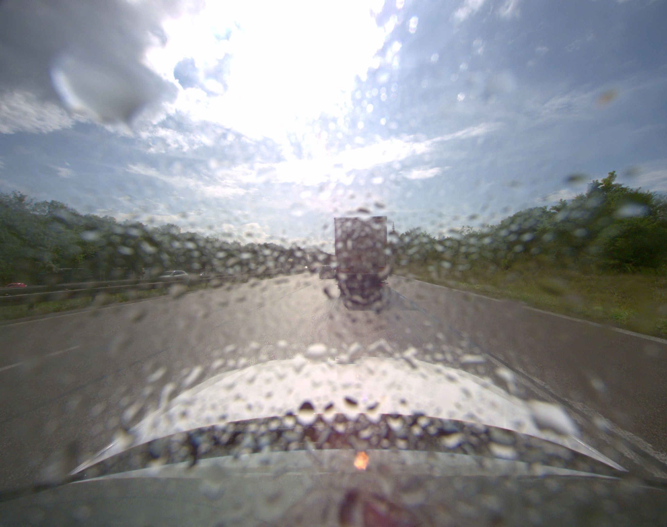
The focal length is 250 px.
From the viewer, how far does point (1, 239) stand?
94.1 feet

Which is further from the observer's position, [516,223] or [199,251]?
[199,251]

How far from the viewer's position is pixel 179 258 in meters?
59.3

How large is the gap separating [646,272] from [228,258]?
267 ft

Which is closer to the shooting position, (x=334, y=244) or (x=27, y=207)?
(x=334, y=244)

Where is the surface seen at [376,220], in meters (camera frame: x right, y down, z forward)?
(1.84, -1.98, 12.01)

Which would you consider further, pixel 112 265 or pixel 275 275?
pixel 112 265

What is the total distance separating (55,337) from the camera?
217 inches

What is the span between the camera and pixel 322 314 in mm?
7856

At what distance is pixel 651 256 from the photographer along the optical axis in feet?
39.0

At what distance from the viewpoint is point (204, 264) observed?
231 feet

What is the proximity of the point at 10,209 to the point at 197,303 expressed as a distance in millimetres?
38450

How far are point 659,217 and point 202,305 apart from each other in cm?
2432

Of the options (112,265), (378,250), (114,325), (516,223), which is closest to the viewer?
(114,325)

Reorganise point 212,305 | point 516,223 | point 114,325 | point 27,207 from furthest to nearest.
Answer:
point 27,207
point 516,223
point 212,305
point 114,325

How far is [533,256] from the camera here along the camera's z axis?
66.4 ft

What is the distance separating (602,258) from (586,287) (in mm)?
2146

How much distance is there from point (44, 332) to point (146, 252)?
5156 cm

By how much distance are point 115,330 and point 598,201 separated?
86.2ft

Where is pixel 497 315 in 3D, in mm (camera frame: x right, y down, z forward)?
(4547, 1499, 7121)

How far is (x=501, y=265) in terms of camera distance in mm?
23639

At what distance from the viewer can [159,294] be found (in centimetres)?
1329

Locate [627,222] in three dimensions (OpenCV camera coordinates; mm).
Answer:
(14602, -1942, 12609)
